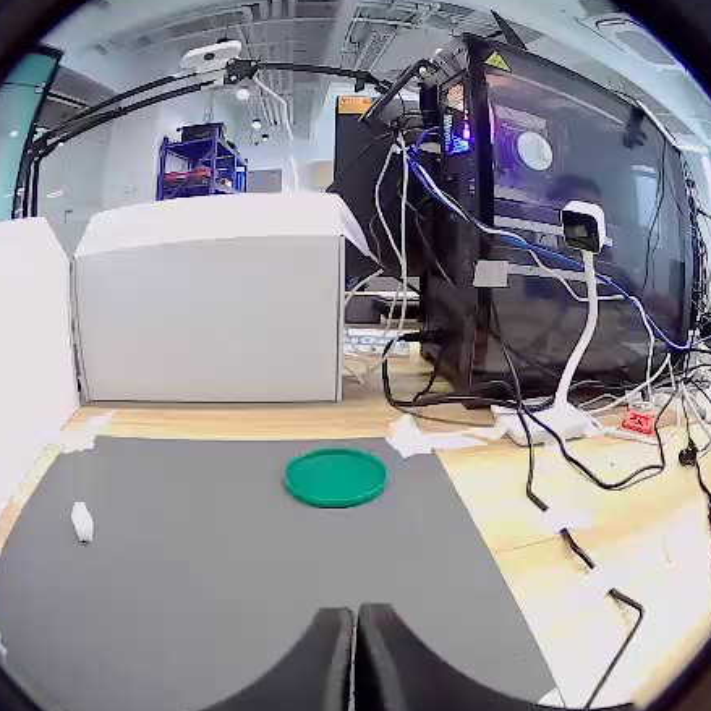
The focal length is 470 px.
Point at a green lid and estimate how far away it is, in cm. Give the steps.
Pixel: (332, 475)
Edges: (285, 477), (386, 477)
Size in pixels = 386 - 285 = 101 px
True size ~ 8.4 cm
Depth = focal length * true size / size in pixels = 470 * 8.4 / 101 = 39.1 cm
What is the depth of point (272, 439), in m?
0.450
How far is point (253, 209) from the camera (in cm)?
49.8
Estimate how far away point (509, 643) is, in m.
0.193
